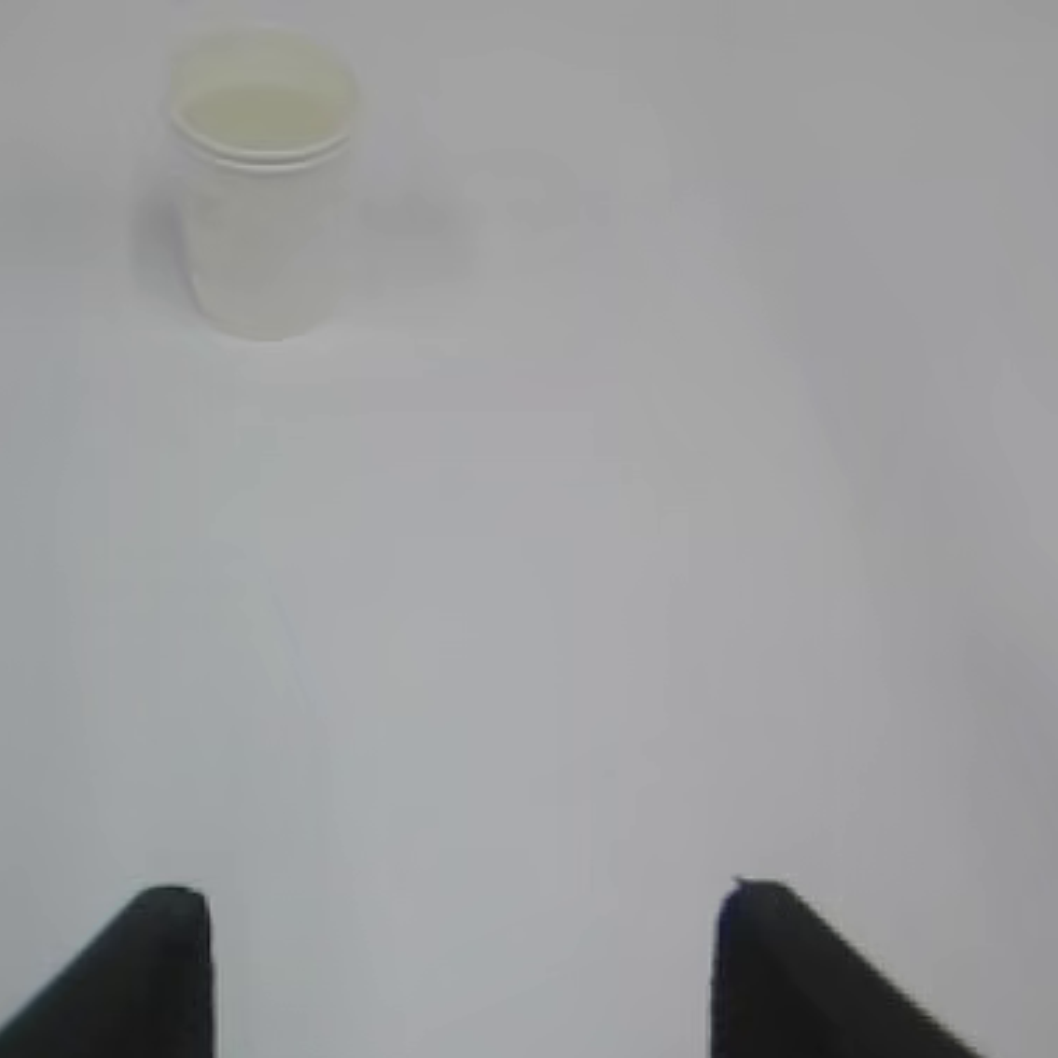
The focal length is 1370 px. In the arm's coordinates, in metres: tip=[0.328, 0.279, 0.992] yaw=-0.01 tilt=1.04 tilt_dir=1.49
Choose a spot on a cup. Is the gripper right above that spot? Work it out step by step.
Cup: pixel (267, 180)
Spot straight below the gripper: below the picture
Offset right in the picture ≈ -0.042 m
Offset up in the picture ≈ 0.338 m
Picture right, in the arm's axes = (cos(yaw), sin(yaw)) = (cos(-0.01), sin(-0.01)) = (1.000, -0.010)
Picture up, in the arm's axes = (-sin(yaw), cos(yaw)) = (0.010, 1.000)
Move = offset right * picture right + offset up * picture up = -0.042 * (1.000, -0.010) + 0.338 * (0.010, 1.000) = (-0.039, 0.338) m
Target = tip + move = (0.328, 0.279) + (-0.039, 0.338) = (0.289, 0.617) m
Distance to move = sqrt((-0.039)^2 + 0.338^2) = 0.340 m
Lined up (within 0.02 m)? 0.340 >= 0.02, so no
